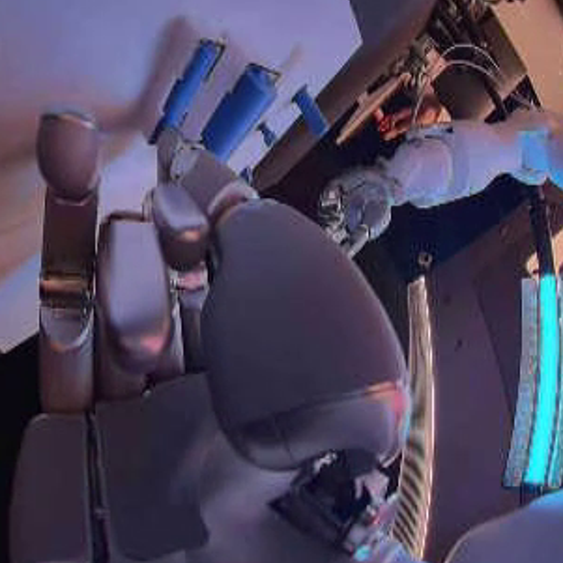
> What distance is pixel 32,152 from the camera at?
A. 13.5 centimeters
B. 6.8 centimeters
B. 6.8 centimeters
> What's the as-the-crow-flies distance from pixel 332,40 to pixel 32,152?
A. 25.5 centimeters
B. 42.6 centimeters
A. 25.5 centimeters
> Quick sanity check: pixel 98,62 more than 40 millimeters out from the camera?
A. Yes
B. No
A. Yes
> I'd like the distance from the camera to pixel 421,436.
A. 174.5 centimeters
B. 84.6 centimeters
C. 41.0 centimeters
A. 174.5 centimeters
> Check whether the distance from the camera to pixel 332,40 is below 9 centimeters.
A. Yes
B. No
B. No
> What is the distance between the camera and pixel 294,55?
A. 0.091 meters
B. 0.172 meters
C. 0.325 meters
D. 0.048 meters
B. 0.172 meters
